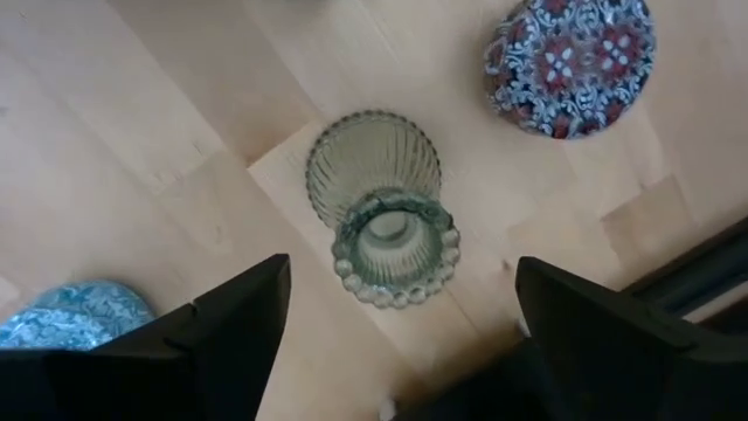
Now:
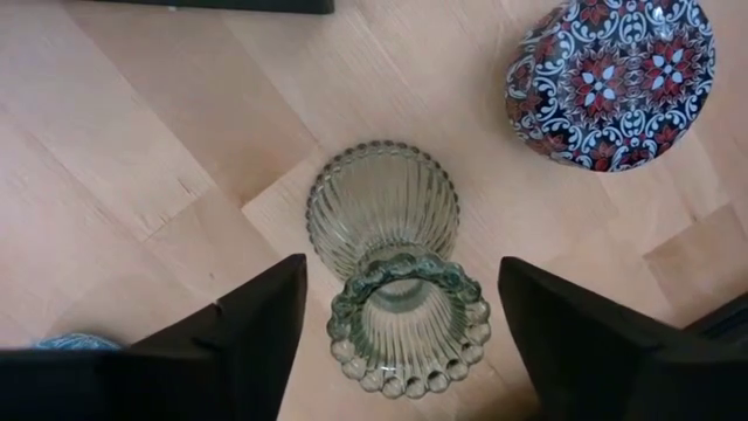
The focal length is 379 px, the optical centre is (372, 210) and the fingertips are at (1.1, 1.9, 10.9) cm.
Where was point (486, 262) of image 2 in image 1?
[465, 225]
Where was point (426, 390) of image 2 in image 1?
[408, 302]
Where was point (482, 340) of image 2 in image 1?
[453, 261]
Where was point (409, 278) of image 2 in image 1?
[397, 210]
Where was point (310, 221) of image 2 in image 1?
[309, 180]
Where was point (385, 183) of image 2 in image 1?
[376, 145]
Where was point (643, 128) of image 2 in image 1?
[595, 102]
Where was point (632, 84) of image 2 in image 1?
[586, 64]
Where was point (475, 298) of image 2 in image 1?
[448, 226]
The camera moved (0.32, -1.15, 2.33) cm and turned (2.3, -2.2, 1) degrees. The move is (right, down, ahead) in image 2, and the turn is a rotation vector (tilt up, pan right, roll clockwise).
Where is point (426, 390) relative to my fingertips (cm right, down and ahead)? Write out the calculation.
In image 1: (408, 302)
Lens distortion: small
With the camera's turn undone = (408, 302) rotated by (-2.3, 2.2, -1) degrees = (425, 318)
Parallax in y = 318 - 390 = -72 px
Pixels from centre = 318 - 210 = 108 px
Depth = (focal length · move down - pixels from centre · move ahead) / parallax = (379 · (-1.15) - 108 · 2.33) / (-72) = (-435.85 - 251.64) / (-72) = -687.49 / (-72) = 9.5 cm
Right of the camera = (x - centre x) · depth / focal length = (426 - 372) · 9.5 / 379 = 1.4 cm
Down from the camera = (y - centre y) · depth / focal length = (390 - 210) · 9.5 / 379 = 4.5 cm
From the fingertips = (right, down, depth) - fingertips = (1.4, 4.5, 9.5) - (1.1, 1.9, 10.9) = (0.3, 2.6, -1.4) cm
Between the fingers? no
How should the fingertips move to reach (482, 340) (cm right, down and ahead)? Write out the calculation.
In image 1: (453, 261)
Lens distortion: small
With the camera's turn undone = (453, 261) rotated by (-2.3, 2.2, -1) degrees = (470, 276)
Parallax in y = 276 - 340 = -64 px
Pixels from centre = 276 - 210 = 66 px
Depth = (focal length · move down - pixels from centre · move ahead) / parallax = (379 · (-1.15) - 66 · 2.33) / (-64) = (-435.85 - 153.78) / (-64) = -589.63 / (-64) = 9.2 cm
Right of the camera = (x - centre x) · depth / focal length = (482 - 372) · 9.2 / 379 = 2.7 cm
Down from the camera = (y - centre y) · depth / focal length = (340 - 210) · 9.2 / 379 = 3.2 cm
From the fingertips = (right, down, depth) - fingertips = (2.7, 3.2, 9.2) - (1.1, 1.9, 10.9) = (1.6, 1.3, -1.7) cm
Between the fingers? yes
